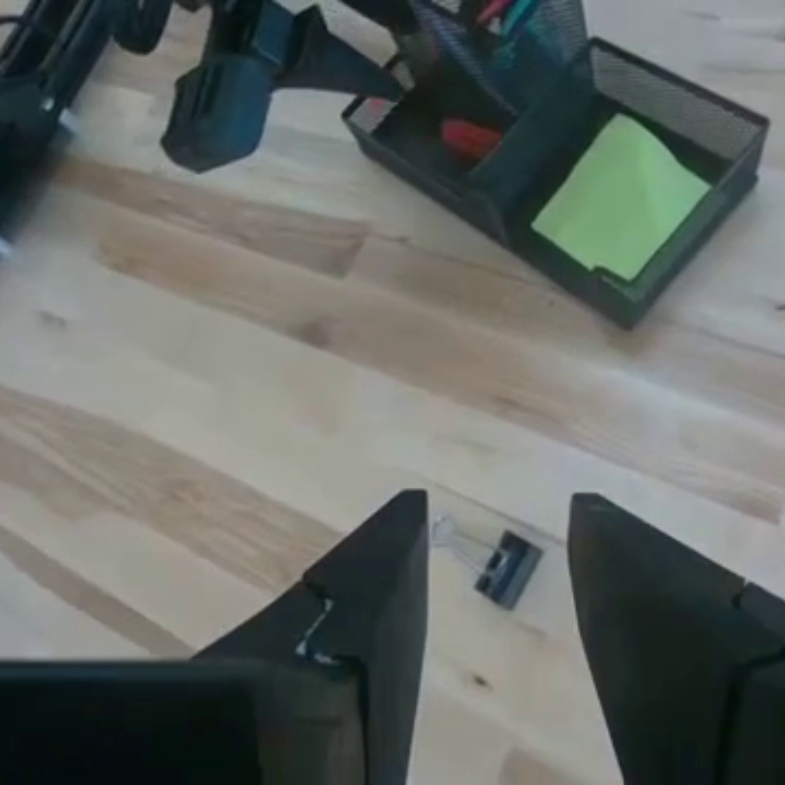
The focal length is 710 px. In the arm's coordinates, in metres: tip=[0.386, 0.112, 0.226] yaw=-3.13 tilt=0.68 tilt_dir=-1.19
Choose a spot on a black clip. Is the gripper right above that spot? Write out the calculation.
Black clip: pixel (509, 572)
Going straight down, the gripper lands at: (601, 568)
Gap right in the image ≈ -0.043 m
Gap up in the image ≈ -0.002 m
Image right, in the arm's axes = (cos(yaw), sin(yaw)) = (cos(-3.13), sin(-3.13)) = (-1.000, -0.012)
Image up, in the arm's axes = (-sin(yaw), cos(yaw)) = (0.012, -1.000)
Move = gap right × image right + gap up × image up = -0.043 × (-1.000, -0.012) + (-0.002) × (0.012, -1.000) = (0.043, 0.003) m
Target = tip + move = (0.386, 0.112) + (0.043, 0.003) = (0.429, 0.115) m
Distance to move = √(0.043² + 0.003²) = 0.043 m
Lined up (within 0.02 m)? 0.043 ≥ 0.02, so no
